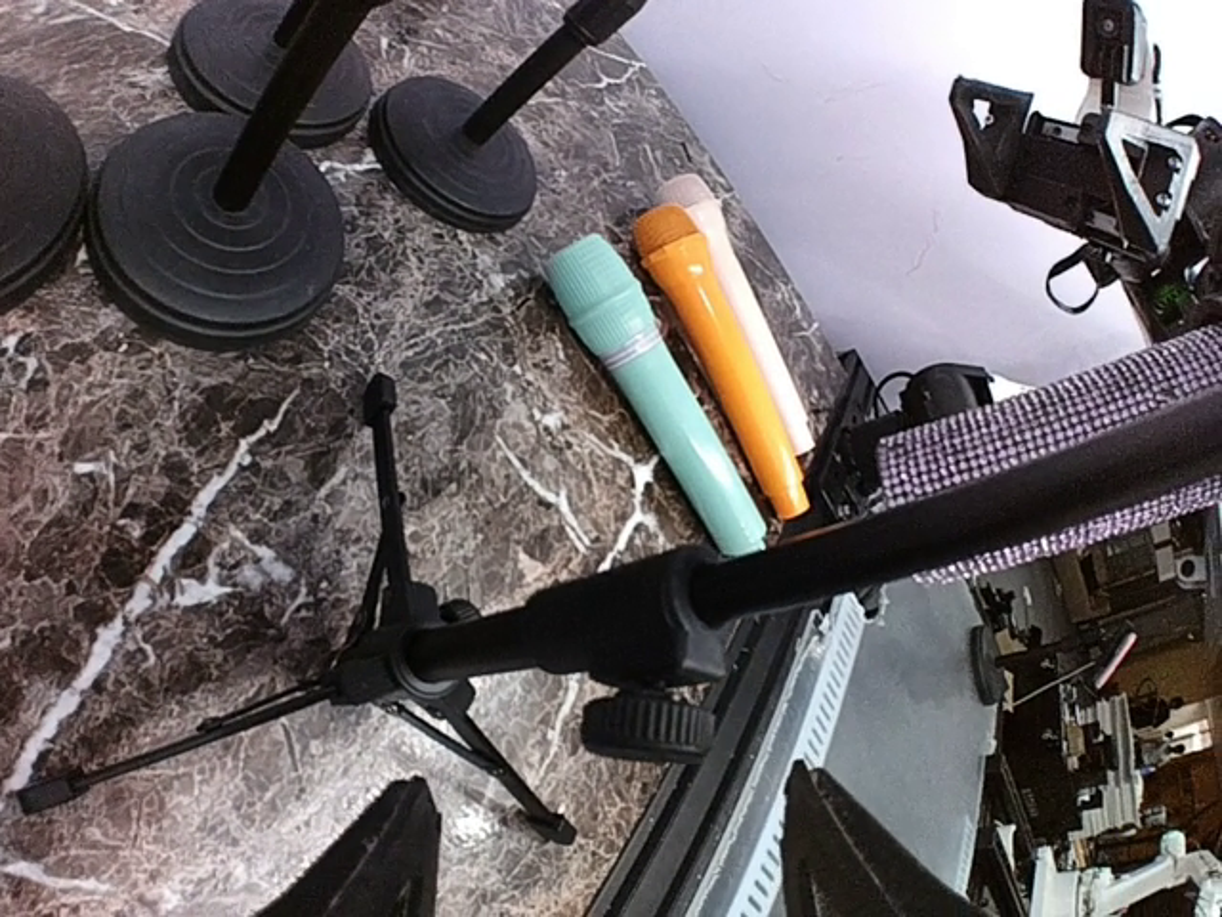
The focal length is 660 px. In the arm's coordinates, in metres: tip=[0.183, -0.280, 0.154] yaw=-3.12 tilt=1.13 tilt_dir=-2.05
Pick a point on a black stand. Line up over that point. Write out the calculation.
Black stand: pixel (447, 144)
Going straight down, the gripper lands at: (297, 780)
Error right in the picture: about 0.006 m
Error up in the picture: about 0.302 m
Picture right, in the arm's axes = (cos(yaw), sin(yaw)) = (cos(-3.12), sin(-3.12)) = (-1.000, -0.022)
Picture up, in the arm's axes = (-sin(yaw), cos(yaw)) = (0.022, -1.000)
Move = error right * picture right + error up * picture up = 0.006 * (-1.000, -0.022) + 0.302 * (0.022, -1.000) = (0.001, -0.302) m
Goal = tip + move = (0.183, -0.280) + (0.001, -0.302) = (0.184, -0.582) m
Length of the move = sqrt(0.001^2 + (-0.302)^2) = 0.302 m
Lined up before the move (within 0.02 m)? 0.302 >= 0.02, so no
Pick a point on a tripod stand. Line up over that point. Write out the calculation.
Tripod stand: pixel (401, 606)
Going straight down, the gripper lands at: (297, 780)
Error right in the picture: about 0.003 m
Error up in the picture: about 0.051 m
Picture right, in the arm's axes = (cos(yaw), sin(yaw)) = (cos(-3.12), sin(-3.12)) = (-1.000, -0.022)
Picture up, in the arm's axes = (-sin(yaw), cos(yaw)) = (0.022, -1.000)
Move = error right * picture right + error up * picture up = 0.003 * (-1.000, -0.022) + 0.051 * (0.022, -1.000) = (-0.002, -0.051) m
Goal = tip + move = (0.183, -0.280) + (-0.002, -0.051) = (0.181, -0.331) m
Length of the move = sqrt((-0.002)^2 + (-0.051)^2) = 0.051 m
Lined up before the move (within 0.02 m)? 0.051 >= 0.02, so no
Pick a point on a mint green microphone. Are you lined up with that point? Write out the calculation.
Mint green microphone: pixel (604, 304)
Going straight down, the gripper lands at: (297, 780)
Error right in the picture: about 0.107 m
Error up in the picture: about 0.237 m
Picture right, in the arm's axes = (cos(yaw), sin(yaw)) = (cos(-3.12), sin(-3.12)) = (-1.000, -0.022)
Picture up, in the arm's axes = (-sin(yaw), cos(yaw)) = (0.022, -1.000)
Move = error right * picture right + error up * picture up = 0.107 * (-1.000, -0.022) + 0.237 * (0.022, -1.000) = (-0.102, -0.239) m
Goal = tip + move = (0.183, -0.280) + (-0.102, -0.239) = (0.081, -0.519) m
Length of the move = sqrt((-0.102)^2 + (-0.239)^2) = 0.260 m
Lined up (within 0.02 m)? 0.260 >= 0.02, so no
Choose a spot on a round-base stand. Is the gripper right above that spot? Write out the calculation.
Round-base stand: pixel (214, 277)
Going straight down, the gripper lands at: (297, 780)
Error right in the picture: about -0.072 m
Error up in the picture: about 0.160 m
Picture right, in the arm's axes = (cos(yaw), sin(yaw)) = (cos(-3.12), sin(-3.12)) = (-1.000, -0.022)
Picture up, in the arm's axes = (-sin(yaw), cos(yaw)) = (0.022, -1.000)
Move = error right * picture right + error up * picture up = -0.072 * (-1.000, -0.022) + 0.160 * (0.022, -1.000) = (0.076, -0.158) m
Goal = tip + move = (0.183, -0.280) + (0.076, -0.158) = (0.259, -0.438) m
Length of the move = sqrt(0.076^2 + (-0.158)^2) = 0.175 m
Lined up (within 0.02 m)? 0.175 >= 0.02, so no
